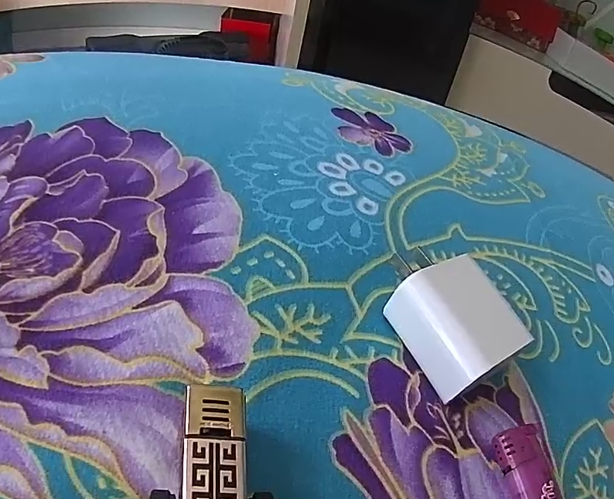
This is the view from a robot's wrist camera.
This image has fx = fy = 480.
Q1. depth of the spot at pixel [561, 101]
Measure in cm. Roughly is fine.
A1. approximately 118 centimeters

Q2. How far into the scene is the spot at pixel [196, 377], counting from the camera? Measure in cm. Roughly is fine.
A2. approximately 14 centimeters

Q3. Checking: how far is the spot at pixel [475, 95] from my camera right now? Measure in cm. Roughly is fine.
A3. approximately 121 centimeters

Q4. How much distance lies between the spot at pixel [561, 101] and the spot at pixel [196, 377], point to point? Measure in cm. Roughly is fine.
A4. approximately 139 centimeters

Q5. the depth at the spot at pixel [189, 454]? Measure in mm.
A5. approximately 101 millimeters

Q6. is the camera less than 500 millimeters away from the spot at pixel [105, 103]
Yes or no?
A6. yes

